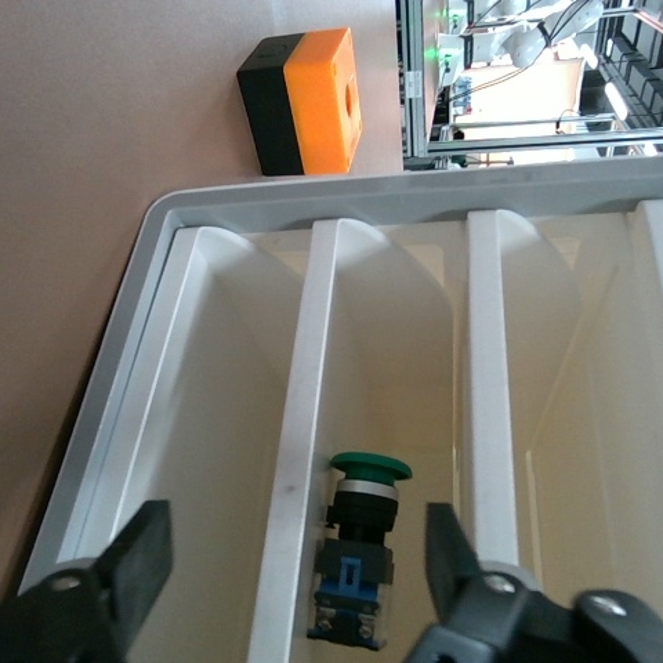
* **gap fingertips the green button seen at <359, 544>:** 0.07 meters.
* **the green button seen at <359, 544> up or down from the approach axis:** Down.
